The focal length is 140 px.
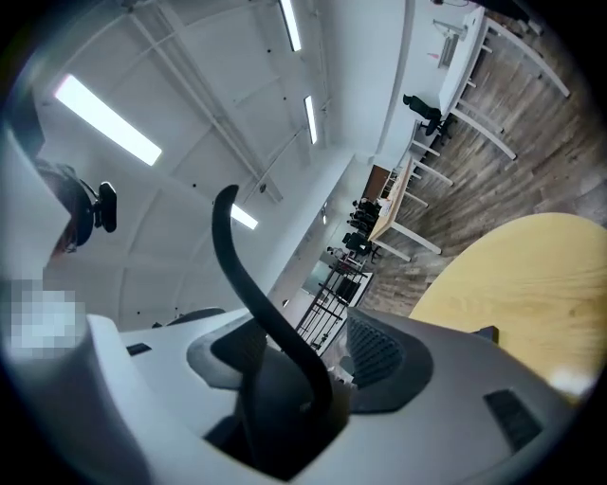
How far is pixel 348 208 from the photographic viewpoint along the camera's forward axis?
542.6cm

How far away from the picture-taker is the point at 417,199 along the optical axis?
229.0 cm

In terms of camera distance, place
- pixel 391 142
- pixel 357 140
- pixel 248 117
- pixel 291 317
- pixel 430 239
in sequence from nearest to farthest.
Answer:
pixel 430 239 < pixel 248 117 < pixel 391 142 < pixel 357 140 < pixel 291 317

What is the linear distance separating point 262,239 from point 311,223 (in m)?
1.643

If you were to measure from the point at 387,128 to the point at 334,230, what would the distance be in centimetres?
384.5

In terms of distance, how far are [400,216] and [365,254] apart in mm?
1537

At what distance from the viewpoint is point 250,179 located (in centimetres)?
335.5

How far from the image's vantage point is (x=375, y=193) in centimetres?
595.7

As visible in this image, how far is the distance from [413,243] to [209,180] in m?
4.087

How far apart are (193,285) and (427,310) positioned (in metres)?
4.703

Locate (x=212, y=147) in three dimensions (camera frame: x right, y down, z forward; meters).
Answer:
(-1.703, -1.740, 2.111)

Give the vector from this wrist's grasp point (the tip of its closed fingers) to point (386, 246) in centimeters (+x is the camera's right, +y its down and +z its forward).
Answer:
(135.7, 4.4, 207.7)

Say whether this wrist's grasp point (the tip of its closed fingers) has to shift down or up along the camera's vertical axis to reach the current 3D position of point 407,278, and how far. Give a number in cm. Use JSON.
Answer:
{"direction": "down", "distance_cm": 50.5}

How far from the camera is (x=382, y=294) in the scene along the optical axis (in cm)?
239.1

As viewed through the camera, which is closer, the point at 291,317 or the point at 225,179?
the point at 225,179

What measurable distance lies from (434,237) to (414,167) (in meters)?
3.768

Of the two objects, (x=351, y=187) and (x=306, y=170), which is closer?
(x=306, y=170)

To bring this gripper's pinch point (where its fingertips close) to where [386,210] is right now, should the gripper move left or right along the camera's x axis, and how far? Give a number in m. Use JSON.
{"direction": "right", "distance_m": 1.089}

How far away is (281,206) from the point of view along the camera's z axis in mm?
4580

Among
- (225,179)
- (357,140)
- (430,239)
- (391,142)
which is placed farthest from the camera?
(357,140)

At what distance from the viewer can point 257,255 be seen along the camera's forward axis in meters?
4.396

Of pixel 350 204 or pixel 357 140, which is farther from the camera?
pixel 350 204

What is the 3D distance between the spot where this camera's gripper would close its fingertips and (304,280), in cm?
550.5

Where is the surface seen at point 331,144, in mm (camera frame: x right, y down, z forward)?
(1005, -3644, 4765)

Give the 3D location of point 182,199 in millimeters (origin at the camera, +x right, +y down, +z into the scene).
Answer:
(-2302, -784, 2165)

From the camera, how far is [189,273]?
120.32 inches

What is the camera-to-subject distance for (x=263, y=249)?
4409 millimetres
